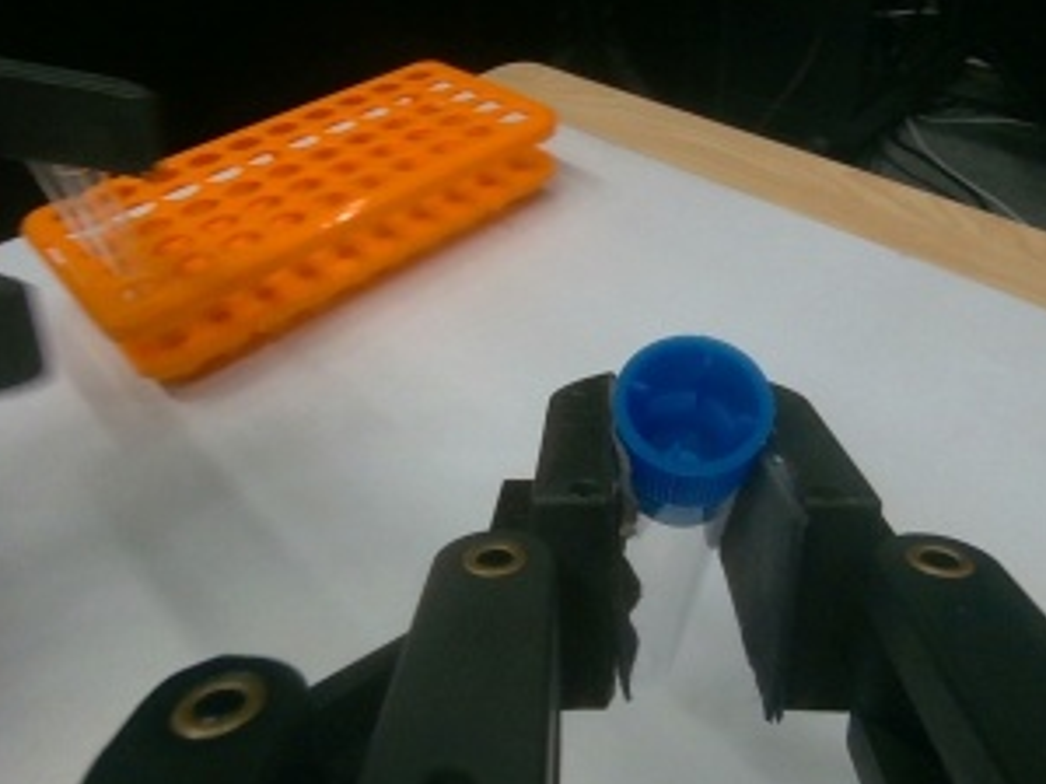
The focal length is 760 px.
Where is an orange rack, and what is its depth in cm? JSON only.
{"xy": [218, 246], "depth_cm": 33.1}
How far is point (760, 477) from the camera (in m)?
0.084
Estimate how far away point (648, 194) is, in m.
0.430
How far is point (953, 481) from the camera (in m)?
0.276
